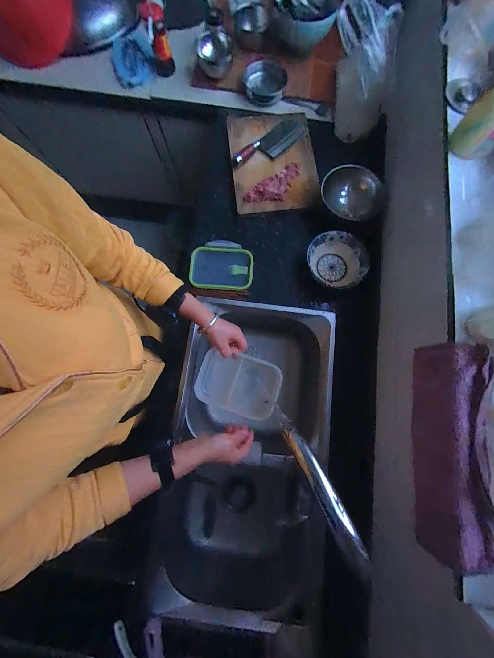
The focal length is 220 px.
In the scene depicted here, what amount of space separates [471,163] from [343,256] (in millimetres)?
282

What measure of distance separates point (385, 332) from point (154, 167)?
1.171 m

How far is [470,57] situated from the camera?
1.536ft

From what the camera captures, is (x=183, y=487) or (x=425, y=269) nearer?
(x=425, y=269)

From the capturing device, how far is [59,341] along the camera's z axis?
20.4 centimetres

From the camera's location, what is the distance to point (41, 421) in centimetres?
20.1

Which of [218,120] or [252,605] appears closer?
[252,605]

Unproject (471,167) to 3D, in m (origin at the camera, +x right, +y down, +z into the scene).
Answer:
(0.407, -0.293, 0.400)

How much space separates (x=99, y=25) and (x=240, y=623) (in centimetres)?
188.7

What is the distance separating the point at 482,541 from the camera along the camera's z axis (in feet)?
0.961

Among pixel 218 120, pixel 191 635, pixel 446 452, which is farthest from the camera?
pixel 218 120

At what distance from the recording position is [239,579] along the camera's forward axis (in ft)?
1.816

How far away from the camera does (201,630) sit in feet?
1.526

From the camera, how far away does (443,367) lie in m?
0.358

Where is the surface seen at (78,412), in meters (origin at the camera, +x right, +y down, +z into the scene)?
(-0.174, 0.086, 0.228)

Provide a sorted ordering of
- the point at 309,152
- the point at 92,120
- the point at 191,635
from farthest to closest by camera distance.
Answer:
the point at 92,120, the point at 309,152, the point at 191,635

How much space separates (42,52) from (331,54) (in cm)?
94.3

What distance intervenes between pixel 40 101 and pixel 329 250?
122.9cm

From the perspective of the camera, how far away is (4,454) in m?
0.182

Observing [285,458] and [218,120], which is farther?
[218,120]

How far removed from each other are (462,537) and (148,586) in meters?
0.652

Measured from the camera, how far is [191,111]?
78.0 centimetres

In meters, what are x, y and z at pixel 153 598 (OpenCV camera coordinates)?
(-0.209, 0.604, 0.495)
